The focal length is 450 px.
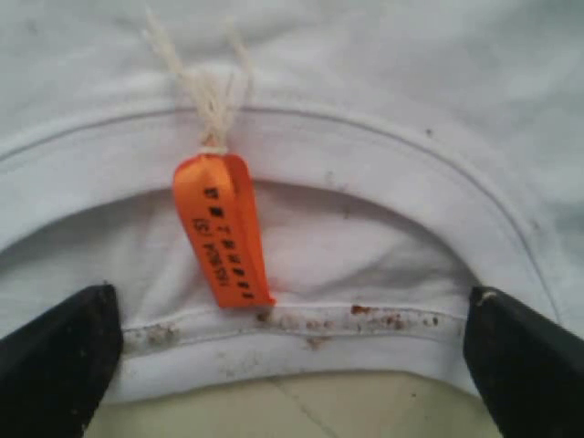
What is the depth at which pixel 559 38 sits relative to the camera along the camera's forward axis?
11.2cm

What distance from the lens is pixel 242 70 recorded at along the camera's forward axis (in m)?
0.105

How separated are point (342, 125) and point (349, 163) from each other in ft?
0.034

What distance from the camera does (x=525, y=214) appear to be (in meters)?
0.130

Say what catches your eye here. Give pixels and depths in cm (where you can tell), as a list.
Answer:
- pale string (211, 106)
- ribbed collar (365, 174): 11.9 cm
- orange tag (224, 228): 10.1 cm

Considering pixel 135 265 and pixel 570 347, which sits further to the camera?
pixel 135 265

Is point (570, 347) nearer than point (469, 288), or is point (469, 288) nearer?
point (570, 347)

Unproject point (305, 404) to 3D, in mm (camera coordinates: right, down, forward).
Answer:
(5, 68, 150)

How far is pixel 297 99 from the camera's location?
10.9cm

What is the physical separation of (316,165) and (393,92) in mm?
26

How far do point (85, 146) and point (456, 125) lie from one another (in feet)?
0.304

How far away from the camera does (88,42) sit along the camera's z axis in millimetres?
99

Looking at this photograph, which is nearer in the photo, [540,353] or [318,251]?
[540,353]

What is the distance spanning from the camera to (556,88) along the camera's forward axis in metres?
0.117

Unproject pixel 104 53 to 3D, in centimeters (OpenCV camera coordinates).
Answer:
(-4.1, -3.2, 10.0)

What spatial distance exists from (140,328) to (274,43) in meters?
0.085

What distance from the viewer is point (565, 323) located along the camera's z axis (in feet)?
0.486

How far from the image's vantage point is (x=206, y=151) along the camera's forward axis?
10.5 cm
